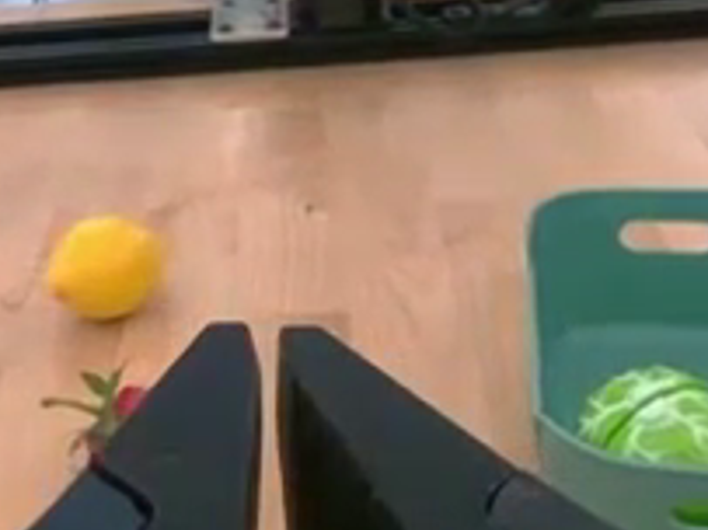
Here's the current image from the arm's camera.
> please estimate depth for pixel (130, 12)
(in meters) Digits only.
0.779
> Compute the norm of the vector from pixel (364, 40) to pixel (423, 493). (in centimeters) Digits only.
65.2
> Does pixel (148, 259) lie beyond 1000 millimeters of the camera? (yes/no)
no
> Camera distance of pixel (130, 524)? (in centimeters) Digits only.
6.7
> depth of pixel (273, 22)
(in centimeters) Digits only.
72.0
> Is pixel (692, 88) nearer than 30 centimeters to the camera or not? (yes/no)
no
